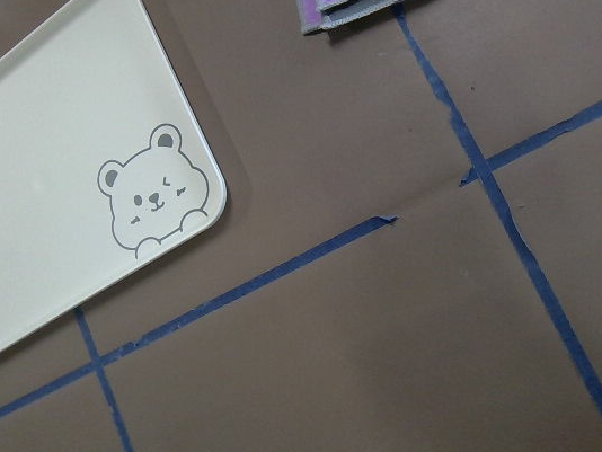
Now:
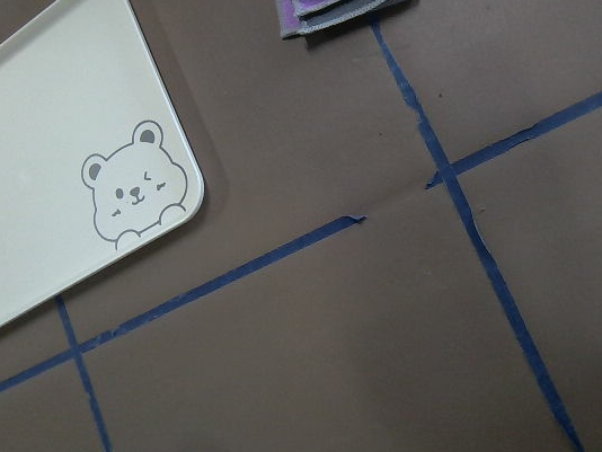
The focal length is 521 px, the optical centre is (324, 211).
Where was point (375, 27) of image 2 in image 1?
[402, 19]
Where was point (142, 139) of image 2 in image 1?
[160, 143]
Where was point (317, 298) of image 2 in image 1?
[348, 302]
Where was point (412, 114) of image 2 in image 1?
[443, 108]
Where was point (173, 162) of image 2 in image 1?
[193, 167]
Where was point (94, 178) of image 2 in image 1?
[111, 185]
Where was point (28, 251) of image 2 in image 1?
[45, 262]
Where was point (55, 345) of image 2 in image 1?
[76, 358]
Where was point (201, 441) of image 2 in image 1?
out of view
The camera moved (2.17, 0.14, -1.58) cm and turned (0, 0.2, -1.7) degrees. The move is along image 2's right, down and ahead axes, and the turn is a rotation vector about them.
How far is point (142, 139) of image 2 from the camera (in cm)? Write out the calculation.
Match in image 1: (160, 143)
Lens distortion: small
Corrected for the turn = (160, 143) rotated by (0, -0.2, 1.7) degrees = (160, 138)
Shift in x = 160 - 142 = 18 px
Pixels from centre = 160 - 324 = -164 px
Depth = (focal length * move right - pixels from centre * move ahead) / shift = (521 * 2.17 - (-164) * (-1.58)) / 18 = (1130.57 - 259.12) / 18 = 871.45 / 18 = 48.4 cm
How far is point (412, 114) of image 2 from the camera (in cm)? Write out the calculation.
Match in image 1: (443, 108)
Lens distortion: small
Corrected for the turn = (443, 108) rotated by (0, -0.2, 1.7) degrees = (444, 112)
Shift in x = 444 - 412 = 32 px
Pixels from centre = 444 - 324 = 120 px
Depth = (focal length * move right - pixels from centre * move ahead) / shift = (521 * 2.17 - 120 * (-1.58)) / 32 = (1130.57 - (-189.6)) / 32 = 1320.17 / 32 = 41.3 cm
